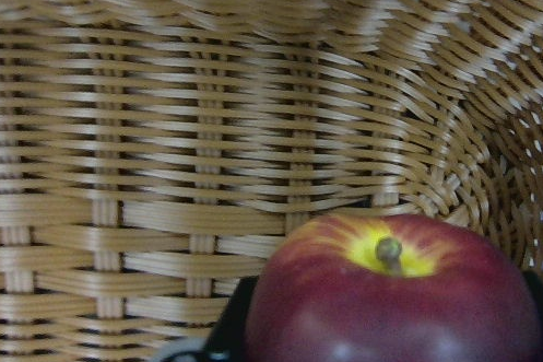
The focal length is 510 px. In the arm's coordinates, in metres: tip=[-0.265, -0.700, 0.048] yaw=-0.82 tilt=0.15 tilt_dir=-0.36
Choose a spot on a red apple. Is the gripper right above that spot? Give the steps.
Red apple: pixel (404, 293)
Spot straight below the gripper: (384, 293)
Error right in the image ≈ 0.000 m
Error up in the image ≈ 0.013 m
Image right, in the arm's axes = (cos(yaw), sin(yaw)) = (cos(-0.82), sin(-0.82)) = (0.682, -0.731)
Image up, in the arm's axes = (-sin(yaw), cos(yaw)) = (0.731, 0.682)
Move = error right × image right + error up × image up = 0.000 × (0.682, -0.731) + 0.013 × (0.731, 0.682) = (0.010, 0.009) m
New position = tip + move = (-0.265, -0.700) + (0.010, 0.009) = (-0.255, -0.691) m
Distance to move = √(0.010² + 0.009²) = 0.013 m
Lined up (within 0.02 m)? 0.013 < 0.02, so yes
